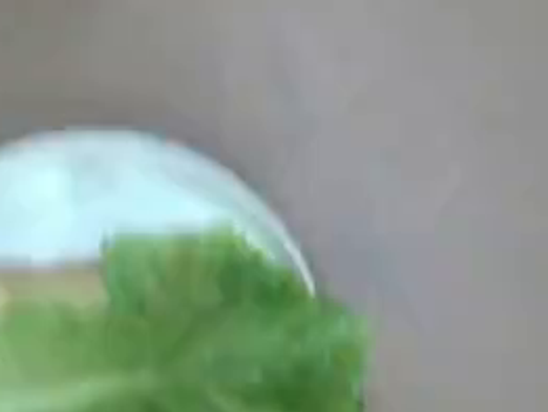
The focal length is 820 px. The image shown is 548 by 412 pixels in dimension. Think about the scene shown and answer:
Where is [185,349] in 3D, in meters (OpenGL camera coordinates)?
(-0.033, -0.053, -0.299)

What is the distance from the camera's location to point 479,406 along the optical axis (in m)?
0.340

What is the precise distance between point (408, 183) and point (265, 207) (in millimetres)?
60

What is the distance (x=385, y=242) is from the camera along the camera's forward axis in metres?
0.340

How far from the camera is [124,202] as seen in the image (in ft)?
1.090

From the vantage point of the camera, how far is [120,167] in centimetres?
32.6

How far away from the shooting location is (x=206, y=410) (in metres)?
0.290

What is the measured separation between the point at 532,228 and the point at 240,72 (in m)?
0.137

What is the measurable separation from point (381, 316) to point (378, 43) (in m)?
0.113

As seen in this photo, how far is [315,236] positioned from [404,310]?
0.048m

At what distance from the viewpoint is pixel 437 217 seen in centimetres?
33.9

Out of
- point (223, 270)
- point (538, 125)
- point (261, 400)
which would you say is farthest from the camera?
point (538, 125)

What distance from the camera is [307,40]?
339 mm

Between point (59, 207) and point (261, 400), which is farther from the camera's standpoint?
point (59, 207)

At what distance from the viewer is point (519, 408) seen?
34.0cm

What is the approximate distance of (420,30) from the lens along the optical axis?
339 millimetres

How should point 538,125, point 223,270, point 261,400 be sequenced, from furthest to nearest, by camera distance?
point 538,125, point 223,270, point 261,400

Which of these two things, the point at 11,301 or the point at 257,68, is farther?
the point at 257,68

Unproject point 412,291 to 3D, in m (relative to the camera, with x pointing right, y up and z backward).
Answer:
(0.057, -0.035, -0.340)

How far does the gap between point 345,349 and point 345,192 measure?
0.068 meters

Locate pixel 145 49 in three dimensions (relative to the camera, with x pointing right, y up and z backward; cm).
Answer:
(-5.4, 6.5, -34.0)

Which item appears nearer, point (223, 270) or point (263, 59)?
point (223, 270)
